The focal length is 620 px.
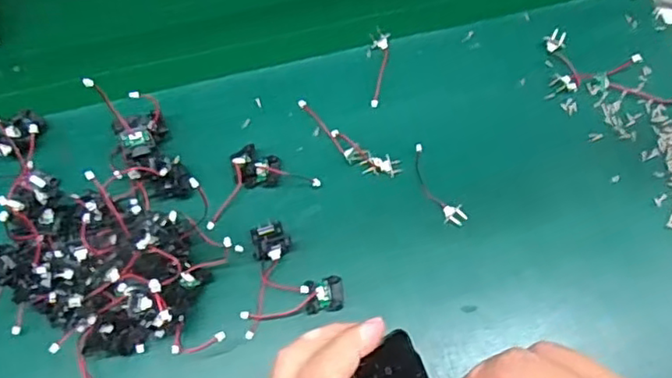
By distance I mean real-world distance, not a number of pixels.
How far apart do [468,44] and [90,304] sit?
1.035ft

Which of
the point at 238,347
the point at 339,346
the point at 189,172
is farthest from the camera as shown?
the point at 189,172

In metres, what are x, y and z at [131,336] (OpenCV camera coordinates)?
(-0.126, 0.091, 0.381)

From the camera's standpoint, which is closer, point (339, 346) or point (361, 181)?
point (339, 346)

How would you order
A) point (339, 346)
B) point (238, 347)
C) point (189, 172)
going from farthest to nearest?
1. point (189, 172)
2. point (238, 347)
3. point (339, 346)

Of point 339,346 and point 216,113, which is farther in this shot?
point 216,113

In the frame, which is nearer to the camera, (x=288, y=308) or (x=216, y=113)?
(x=288, y=308)

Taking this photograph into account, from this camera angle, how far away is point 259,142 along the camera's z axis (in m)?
0.437

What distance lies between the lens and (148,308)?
1.186ft

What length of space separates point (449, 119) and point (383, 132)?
48 millimetres

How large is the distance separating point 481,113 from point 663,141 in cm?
12.8

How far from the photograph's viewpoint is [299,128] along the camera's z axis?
0.442 metres

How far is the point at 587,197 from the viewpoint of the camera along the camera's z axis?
42.5 centimetres

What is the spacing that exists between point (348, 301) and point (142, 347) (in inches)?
5.19

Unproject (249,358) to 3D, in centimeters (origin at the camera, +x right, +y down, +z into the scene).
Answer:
(-5.4, 10.5, 38.8)

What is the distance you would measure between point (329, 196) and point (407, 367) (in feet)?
0.437

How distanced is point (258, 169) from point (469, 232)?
0.486 feet

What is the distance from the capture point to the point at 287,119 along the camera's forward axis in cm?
44.5

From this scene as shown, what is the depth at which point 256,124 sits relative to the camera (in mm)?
443

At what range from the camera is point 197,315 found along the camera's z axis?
1.292ft

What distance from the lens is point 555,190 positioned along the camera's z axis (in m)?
0.427

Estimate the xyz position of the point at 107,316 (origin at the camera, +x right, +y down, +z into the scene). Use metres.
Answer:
(-0.136, 0.076, 0.370)

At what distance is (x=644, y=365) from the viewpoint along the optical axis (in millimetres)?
387
